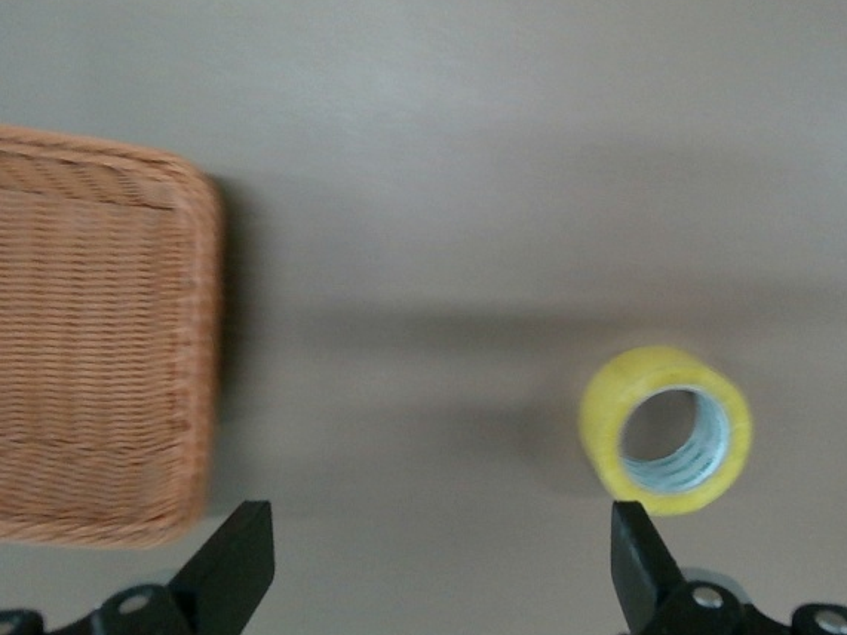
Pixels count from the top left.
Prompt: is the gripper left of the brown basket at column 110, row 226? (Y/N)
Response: N

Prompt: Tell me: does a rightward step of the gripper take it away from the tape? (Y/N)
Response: N

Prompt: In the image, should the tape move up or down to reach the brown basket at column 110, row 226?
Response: up

